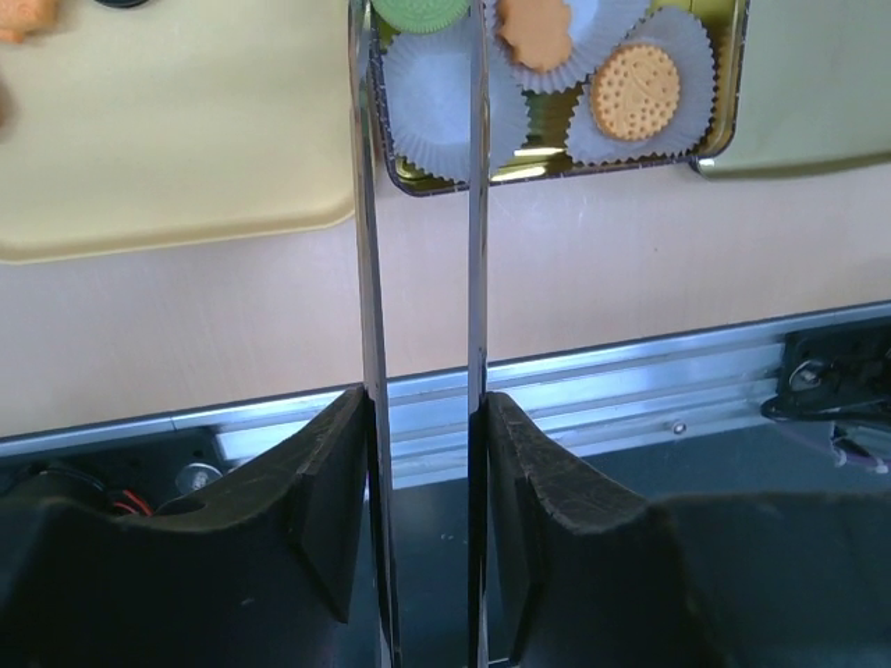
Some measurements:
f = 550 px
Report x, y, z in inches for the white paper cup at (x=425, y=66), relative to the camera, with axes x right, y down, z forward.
(-0.5, -5.4, 10.5)
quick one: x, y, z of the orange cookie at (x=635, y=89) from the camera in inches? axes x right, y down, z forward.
(3.8, -5.2, 11.2)
